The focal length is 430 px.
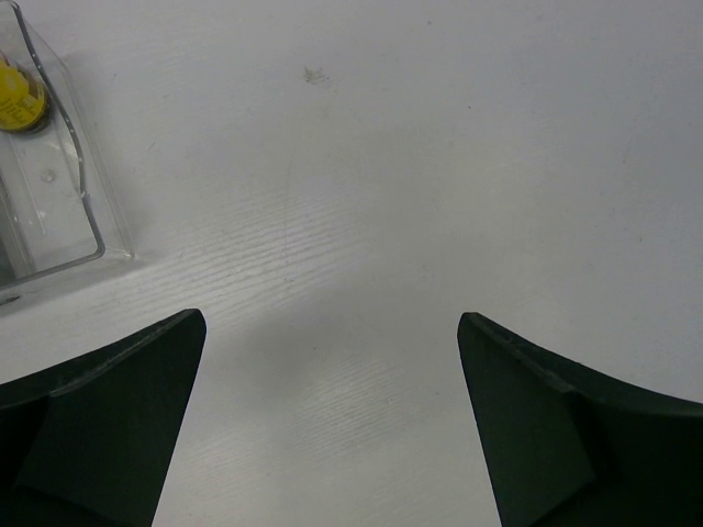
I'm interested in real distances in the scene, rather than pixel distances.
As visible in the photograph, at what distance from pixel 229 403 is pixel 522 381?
0.26 m

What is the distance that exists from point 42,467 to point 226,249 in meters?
0.25

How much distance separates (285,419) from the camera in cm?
31.5

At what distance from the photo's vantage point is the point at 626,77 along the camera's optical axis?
1.206 ft

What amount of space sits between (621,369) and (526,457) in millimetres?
322

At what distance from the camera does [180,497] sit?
303mm

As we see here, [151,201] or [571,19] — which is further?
[571,19]

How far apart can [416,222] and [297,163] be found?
0.10 m

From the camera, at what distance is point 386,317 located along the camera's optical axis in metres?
0.33

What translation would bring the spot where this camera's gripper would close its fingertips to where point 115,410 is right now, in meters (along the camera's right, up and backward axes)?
(-0.046, -0.014, 0.055)

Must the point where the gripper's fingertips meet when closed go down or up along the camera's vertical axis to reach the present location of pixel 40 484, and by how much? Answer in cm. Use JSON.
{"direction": "down", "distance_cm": 1.9}

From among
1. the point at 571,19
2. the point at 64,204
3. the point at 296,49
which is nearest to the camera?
the point at 64,204

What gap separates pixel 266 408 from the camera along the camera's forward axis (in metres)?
0.31

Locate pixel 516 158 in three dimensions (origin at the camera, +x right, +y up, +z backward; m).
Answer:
(0.139, 0.092, -0.350)

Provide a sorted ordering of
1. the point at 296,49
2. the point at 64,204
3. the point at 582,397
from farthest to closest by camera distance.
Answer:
1. the point at 296,49
2. the point at 64,204
3. the point at 582,397

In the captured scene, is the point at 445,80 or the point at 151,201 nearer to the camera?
the point at 151,201

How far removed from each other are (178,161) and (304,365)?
0.18 m

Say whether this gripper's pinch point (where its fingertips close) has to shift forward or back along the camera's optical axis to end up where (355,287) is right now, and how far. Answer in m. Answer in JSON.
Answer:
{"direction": "forward", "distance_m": 0.178}

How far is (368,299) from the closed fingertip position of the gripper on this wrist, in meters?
0.18

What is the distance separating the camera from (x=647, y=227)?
0.36 meters

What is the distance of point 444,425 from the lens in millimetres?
331

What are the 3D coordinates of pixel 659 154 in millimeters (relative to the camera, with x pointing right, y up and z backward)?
(271, 101, -368)

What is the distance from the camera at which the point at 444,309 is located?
13.21 inches

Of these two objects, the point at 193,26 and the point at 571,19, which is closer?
the point at 193,26

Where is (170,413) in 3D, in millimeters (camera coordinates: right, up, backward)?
(-51, -41, -123)

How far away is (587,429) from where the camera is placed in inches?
2.76

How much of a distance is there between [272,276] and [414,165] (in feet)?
0.46
